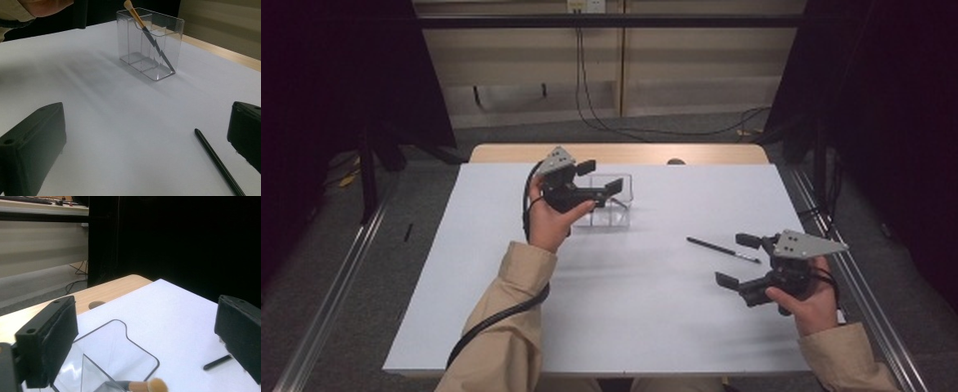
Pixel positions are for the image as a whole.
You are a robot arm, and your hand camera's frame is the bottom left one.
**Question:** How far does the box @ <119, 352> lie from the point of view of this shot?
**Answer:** ~0.20 meters

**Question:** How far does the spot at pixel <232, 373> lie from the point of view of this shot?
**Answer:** ~0.28 meters

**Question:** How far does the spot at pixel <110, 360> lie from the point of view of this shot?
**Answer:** ~0.20 meters

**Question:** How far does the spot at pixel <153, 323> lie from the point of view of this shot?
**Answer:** ~0.36 meters

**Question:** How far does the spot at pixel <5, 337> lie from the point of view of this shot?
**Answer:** ~0.28 meters

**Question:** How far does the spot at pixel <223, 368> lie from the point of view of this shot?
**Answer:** ~0.29 meters

